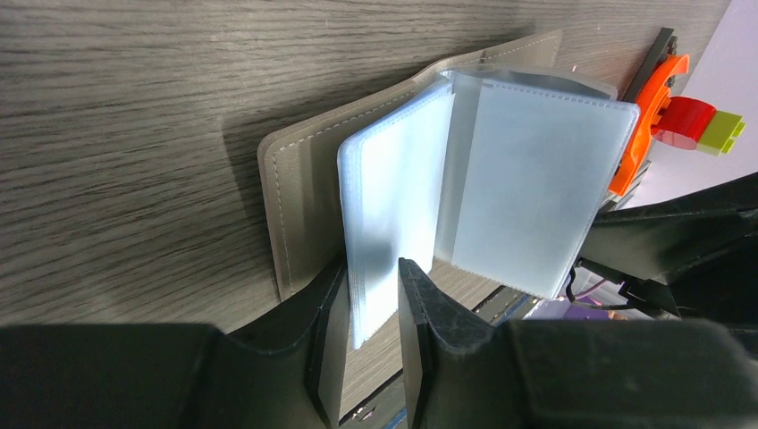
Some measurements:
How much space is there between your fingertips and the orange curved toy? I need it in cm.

Approximately 31.5 centimeters.

